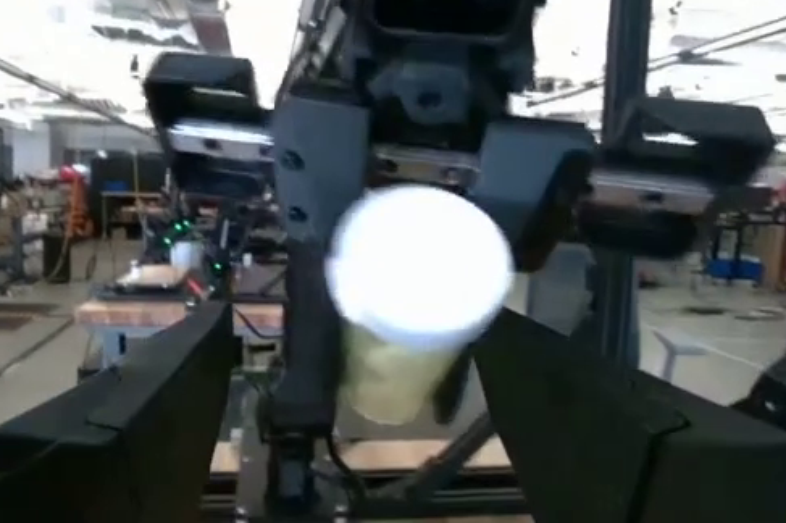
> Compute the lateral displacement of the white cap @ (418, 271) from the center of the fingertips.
right: 0.2 inches
